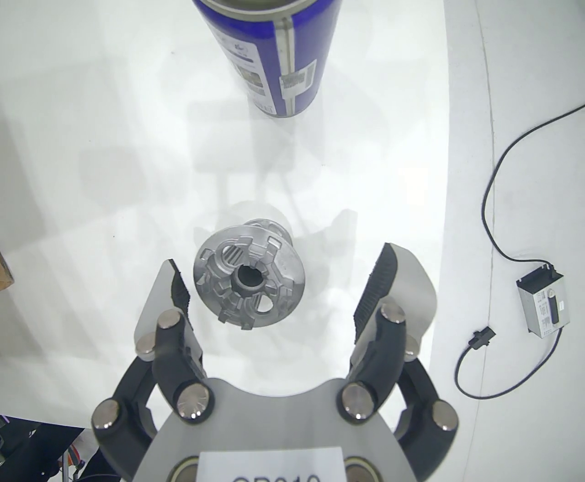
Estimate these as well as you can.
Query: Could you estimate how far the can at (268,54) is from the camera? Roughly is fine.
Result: The scene depth at the can at (268,54) is 6 cm.
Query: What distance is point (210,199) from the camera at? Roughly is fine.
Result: The z-distance from the camera to point (210,199) is 16 cm.
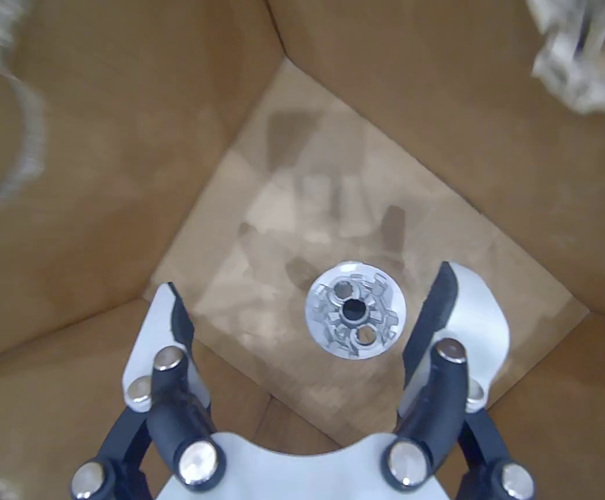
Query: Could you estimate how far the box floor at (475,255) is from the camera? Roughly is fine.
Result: The scene depth at the box floor at (475,255) is 20 cm.
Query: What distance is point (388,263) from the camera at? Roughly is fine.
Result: The z-distance from the camera to point (388,263) is 21 cm.
